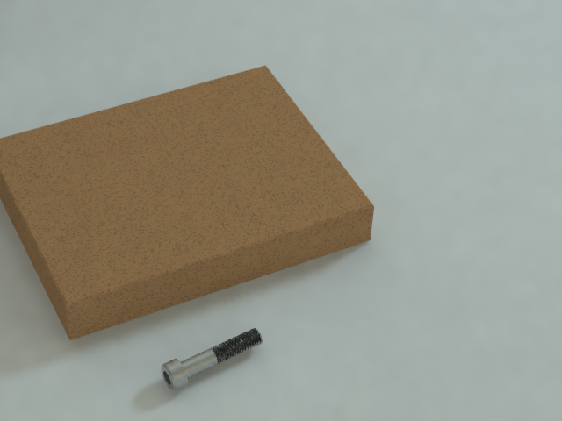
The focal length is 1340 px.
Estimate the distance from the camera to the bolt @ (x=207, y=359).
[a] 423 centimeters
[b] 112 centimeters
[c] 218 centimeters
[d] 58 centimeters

d

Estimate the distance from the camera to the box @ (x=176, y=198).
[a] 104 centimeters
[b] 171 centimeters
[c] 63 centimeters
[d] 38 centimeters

c

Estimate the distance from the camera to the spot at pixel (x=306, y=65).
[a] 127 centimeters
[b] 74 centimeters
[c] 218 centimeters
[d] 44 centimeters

b

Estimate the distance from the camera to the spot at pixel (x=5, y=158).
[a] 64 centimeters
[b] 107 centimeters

a

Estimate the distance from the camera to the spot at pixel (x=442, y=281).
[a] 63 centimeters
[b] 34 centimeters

a

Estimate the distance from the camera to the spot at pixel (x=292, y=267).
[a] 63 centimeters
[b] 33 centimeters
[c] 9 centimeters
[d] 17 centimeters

a

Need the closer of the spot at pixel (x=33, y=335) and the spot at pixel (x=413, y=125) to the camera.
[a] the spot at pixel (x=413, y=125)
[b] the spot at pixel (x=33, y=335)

b

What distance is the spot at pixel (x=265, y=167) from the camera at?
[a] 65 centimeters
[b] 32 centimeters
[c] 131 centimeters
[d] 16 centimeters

a

